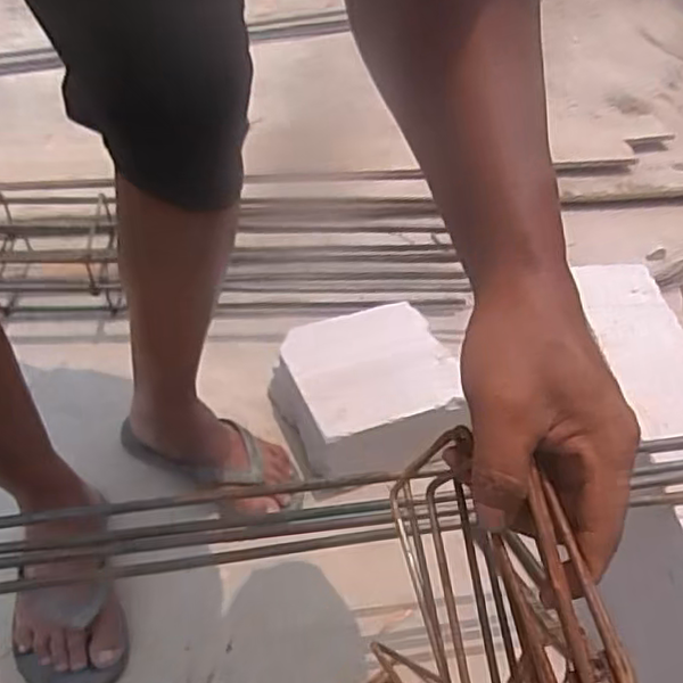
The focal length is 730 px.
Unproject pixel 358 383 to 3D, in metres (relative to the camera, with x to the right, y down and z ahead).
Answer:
(0.022, 0.057, 0.906)

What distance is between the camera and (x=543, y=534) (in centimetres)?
29.3

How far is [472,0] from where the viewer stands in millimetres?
350

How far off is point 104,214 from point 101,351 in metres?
0.217

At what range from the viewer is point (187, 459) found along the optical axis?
0.855 meters

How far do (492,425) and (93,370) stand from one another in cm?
90.9

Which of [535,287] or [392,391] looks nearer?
[535,287]

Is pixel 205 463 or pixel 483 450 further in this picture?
pixel 205 463

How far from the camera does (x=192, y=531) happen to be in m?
0.854

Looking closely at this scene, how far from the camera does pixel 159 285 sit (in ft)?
2.521

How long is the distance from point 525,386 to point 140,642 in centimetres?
60.4

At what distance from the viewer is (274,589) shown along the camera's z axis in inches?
31.47

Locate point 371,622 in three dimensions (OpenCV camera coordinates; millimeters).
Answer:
(33, 305, 755)

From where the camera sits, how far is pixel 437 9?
1.166ft

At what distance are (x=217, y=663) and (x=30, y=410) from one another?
0.317 m

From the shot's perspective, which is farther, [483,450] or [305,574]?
[305,574]

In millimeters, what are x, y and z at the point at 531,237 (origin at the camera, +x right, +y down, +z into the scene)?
(85, -44, 327)

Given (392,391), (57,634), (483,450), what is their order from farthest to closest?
(392,391), (57,634), (483,450)

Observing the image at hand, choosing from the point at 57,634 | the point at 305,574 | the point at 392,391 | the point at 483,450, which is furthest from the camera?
the point at 392,391

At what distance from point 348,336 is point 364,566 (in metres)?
0.313

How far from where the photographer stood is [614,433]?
0.956 feet

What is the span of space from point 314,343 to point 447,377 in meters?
0.179

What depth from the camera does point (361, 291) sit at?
123.6 centimetres
